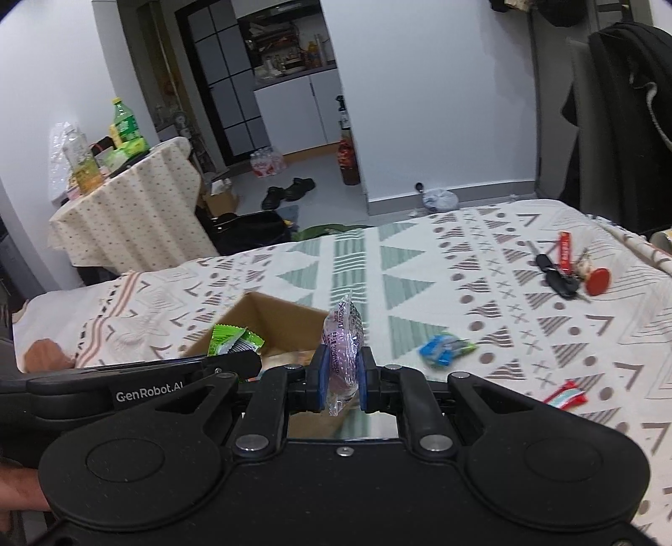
1. Find the distance between the patterned bed cover at pixel (421, 260) and the camera.
48.5 cm
2. Range to the point at (221, 337)?
20.2 cm
3. What's the camera-distance offset of the box at pixel (268, 318) beyond the blue packet at pixel (446, 350)?
6.6 cm
4. Relative to the camera, is the point at (104, 98) nearer than the purple snack packet at pixel (342, 343)?
No
5. For this image, determine the depth of the point at (274, 291).
51.8 cm
6. From the camera's point of view, which is nearer: the point at (317, 460) or the point at (417, 403)?
The point at (317, 460)
7. Tell me if the point at (213, 196) is beyond 100 cm from the camera.
Yes
